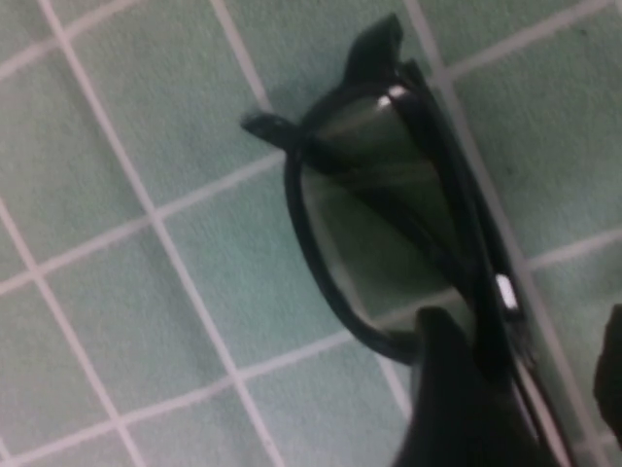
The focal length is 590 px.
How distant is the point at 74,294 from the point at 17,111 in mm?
52

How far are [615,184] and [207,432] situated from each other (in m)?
0.13

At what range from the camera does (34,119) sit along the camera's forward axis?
6.24 inches

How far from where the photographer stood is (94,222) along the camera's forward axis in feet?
0.53

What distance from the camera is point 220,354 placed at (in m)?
0.17

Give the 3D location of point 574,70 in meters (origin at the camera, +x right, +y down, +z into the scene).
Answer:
(0.060, -0.040, 0.135)

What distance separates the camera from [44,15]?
151 mm

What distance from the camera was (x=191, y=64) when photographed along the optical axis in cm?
14.9

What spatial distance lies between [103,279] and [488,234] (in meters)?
0.10

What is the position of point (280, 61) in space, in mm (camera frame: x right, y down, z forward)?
(-7, -45, 145)

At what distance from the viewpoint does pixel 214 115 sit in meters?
0.15

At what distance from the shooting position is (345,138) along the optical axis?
0.14 meters

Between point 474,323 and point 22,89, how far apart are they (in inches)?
5.18

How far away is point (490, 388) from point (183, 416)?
12.0cm

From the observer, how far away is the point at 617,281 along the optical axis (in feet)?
0.47

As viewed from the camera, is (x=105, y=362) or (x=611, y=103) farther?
(x=105, y=362)

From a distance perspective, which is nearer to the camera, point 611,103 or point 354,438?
point 611,103

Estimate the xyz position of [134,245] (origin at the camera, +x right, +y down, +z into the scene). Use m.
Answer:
(-0.048, 0.000, 0.162)

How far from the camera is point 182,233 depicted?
159 mm

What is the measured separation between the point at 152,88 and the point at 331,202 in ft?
0.18
